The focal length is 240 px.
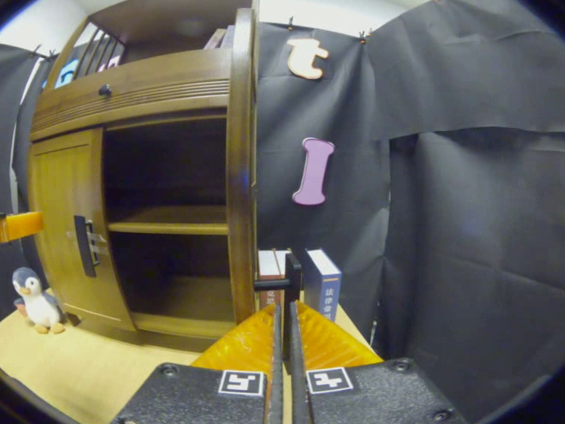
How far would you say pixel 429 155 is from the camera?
67.1cm

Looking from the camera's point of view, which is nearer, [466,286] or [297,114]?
[466,286]

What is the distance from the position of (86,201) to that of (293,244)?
91.8 centimetres

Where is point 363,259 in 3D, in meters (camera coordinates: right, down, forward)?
(0.418, 0.273, 1.147)

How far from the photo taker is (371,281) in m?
1.156

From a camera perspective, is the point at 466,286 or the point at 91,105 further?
the point at 466,286

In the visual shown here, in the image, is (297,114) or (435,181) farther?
(297,114)

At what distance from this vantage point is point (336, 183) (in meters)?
1.089

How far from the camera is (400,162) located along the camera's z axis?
929 mm

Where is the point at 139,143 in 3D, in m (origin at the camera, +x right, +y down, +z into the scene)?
(-0.421, -0.229, 0.586)

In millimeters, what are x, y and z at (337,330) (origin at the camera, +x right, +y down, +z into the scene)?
(28, 67, 104)

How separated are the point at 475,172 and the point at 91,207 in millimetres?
936

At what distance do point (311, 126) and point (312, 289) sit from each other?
0.811m

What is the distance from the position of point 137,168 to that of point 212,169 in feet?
0.794

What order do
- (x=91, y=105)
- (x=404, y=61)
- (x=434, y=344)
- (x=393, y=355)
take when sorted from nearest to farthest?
(x=91, y=105) → (x=434, y=344) → (x=404, y=61) → (x=393, y=355)

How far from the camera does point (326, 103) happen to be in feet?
3.259

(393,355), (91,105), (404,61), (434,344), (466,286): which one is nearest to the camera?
(91,105)

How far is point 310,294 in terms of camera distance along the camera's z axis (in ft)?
1.715

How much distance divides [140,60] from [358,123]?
0.982 meters

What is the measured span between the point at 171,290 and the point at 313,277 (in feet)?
1.497

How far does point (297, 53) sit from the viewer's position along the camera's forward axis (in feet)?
3.016

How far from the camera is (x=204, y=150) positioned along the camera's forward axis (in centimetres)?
63.8

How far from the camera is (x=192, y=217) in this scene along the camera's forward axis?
1.547 ft
